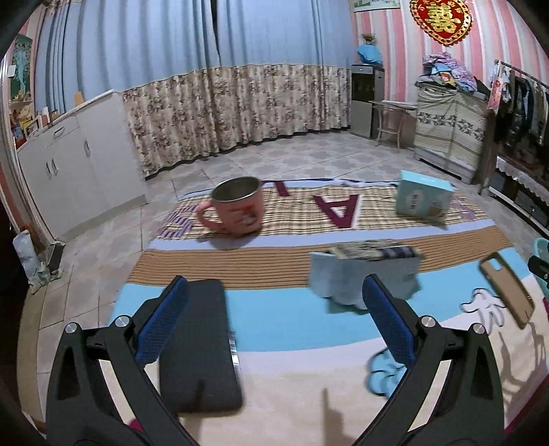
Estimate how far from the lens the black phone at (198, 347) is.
around 167 millimeters
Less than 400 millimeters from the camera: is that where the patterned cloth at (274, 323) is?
yes
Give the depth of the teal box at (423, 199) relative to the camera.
around 308 millimeters
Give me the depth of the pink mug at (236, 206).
around 283 millimeters
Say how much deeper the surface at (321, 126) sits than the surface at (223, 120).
around 636 millimeters
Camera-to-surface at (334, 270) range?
around 214 millimeters
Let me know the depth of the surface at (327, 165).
around 1752 millimeters
